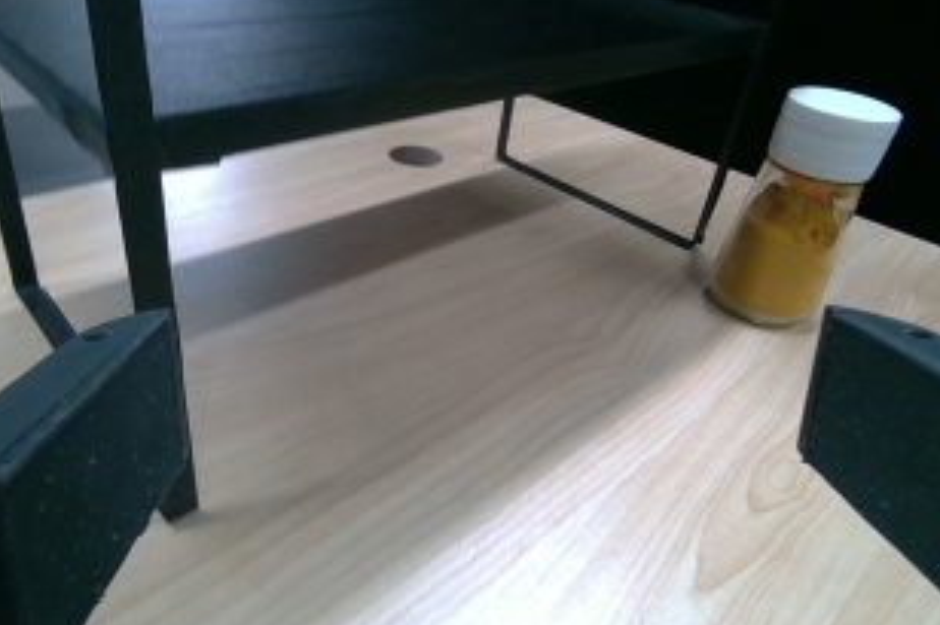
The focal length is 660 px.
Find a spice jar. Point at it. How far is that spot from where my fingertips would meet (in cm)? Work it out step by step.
Where the fingertips would meet: at (478, 331), depth ~ 11.2 cm
Spice jar: at (834, 132), depth ~ 40.3 cm
Forward = object depth - fingertip depth = 40.3 - 11.2 = 29.1 cm
Right of the fingertips ~ 24.7 cm
Down from the fingertips ~ -10.5 cm
Distance = sqrt(forward**2 + right**2 + down**2) = sqrt(29.1**2 + 24.7**2 + (-10.5)**2) = 39.6 cm
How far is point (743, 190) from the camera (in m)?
0.668
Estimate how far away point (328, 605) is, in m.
0.243
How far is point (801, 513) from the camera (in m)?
0.305
